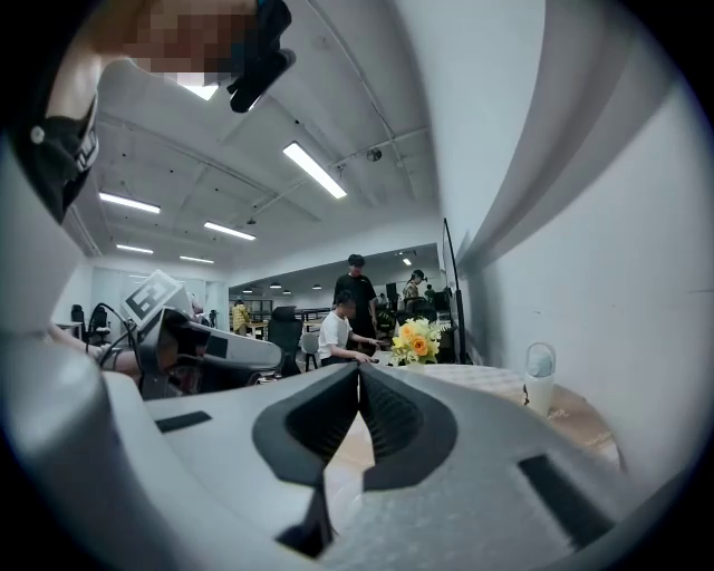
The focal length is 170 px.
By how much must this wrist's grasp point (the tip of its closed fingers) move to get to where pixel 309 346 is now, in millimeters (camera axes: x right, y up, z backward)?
(-570, -723, -1764)

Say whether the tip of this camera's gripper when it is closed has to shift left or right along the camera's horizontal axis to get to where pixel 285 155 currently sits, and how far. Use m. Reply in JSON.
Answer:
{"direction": "left", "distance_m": 1.076}

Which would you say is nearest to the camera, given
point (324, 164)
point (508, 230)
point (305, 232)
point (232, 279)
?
point (508, 230)

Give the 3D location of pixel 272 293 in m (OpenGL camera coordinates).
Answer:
(-2.763, -0.423, -5.072)

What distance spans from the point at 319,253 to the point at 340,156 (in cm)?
234.4

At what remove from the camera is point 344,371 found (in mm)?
91

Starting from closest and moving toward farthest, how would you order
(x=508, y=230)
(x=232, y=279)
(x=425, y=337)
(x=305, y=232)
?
(x=425, y=337), (x=508, y=230), (x=305, y=232), (x=232, y=279)

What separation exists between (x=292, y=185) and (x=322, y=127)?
1.42 meters

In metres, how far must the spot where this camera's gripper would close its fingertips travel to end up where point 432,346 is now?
0.36

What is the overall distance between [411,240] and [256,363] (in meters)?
3.40

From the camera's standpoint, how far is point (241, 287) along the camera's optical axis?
4.92 m

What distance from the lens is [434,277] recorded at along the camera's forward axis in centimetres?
406.7

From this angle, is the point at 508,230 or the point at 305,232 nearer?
the point at 508,230

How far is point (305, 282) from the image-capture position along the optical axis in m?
4.79

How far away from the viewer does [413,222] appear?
10.472 feet

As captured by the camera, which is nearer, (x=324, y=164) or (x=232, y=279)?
(x=324, y=164)

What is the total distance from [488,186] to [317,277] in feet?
14.65

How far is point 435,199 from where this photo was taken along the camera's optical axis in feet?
9.89

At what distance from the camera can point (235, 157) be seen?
183.8 cm

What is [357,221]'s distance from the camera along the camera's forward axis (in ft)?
12.04

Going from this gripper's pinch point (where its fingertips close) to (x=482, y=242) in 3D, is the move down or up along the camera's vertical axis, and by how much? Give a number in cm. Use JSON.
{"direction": "up", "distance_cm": 33.7}

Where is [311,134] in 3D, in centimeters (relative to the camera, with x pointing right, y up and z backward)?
(-56.7, 178.5, -162.5)

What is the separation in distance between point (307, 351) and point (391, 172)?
116.98 inches

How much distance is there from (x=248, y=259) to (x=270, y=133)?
4265 millimetres

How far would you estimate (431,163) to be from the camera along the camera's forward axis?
2.12 metres

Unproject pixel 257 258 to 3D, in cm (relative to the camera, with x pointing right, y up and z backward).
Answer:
(-314.7, 70.3, -474.4)

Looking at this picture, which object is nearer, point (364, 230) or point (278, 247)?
point (364, 230)
